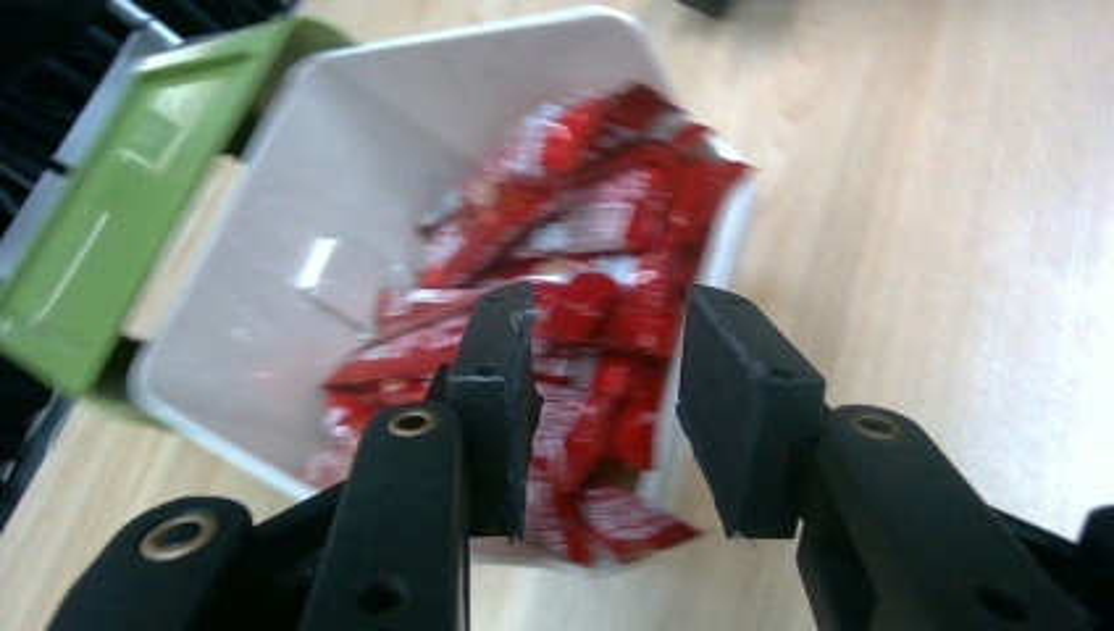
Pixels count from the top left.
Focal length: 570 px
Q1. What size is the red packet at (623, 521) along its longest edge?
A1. Best guess, 2.3cm.

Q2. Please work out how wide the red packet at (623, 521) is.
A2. I'd estimate 1.4cm.

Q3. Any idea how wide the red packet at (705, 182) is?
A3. It measures about 1.2cm.

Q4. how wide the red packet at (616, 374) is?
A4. roughly 1.1cm

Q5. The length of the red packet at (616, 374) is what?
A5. My estimate is 1.7cm.

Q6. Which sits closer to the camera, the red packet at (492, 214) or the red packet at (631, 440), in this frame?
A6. That's the red packet at (631, 440).

